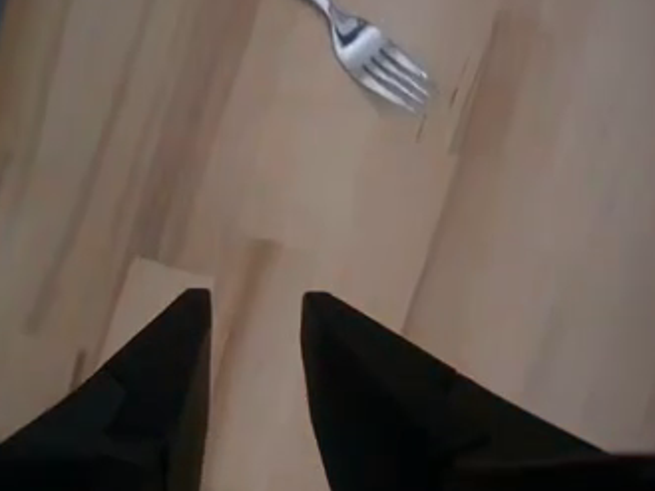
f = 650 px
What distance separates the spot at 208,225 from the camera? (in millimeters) The spot at 208,225 sits about 303 millimeters away.
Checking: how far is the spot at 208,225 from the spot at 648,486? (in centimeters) Approximately 27.4 centimeters.
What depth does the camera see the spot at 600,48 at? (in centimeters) Approximately 33.3 centimeters.
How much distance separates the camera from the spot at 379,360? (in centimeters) Close to 8.2 centimeters.
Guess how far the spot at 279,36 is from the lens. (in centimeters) Around 30.3 centimeters.
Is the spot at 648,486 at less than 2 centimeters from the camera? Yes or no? No.
